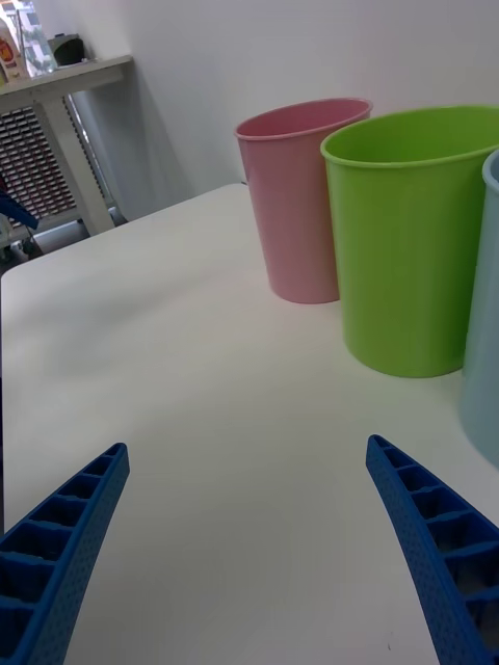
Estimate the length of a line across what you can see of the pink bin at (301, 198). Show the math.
True size ≈ 25.2 cm
Opposite edges: (273, 291), (306, 102)
Size in the image = √((306 − 273)² + (291 − 102)²) = 192 px
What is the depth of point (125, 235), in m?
0.907
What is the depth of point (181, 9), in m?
0.925
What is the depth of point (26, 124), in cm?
281.1
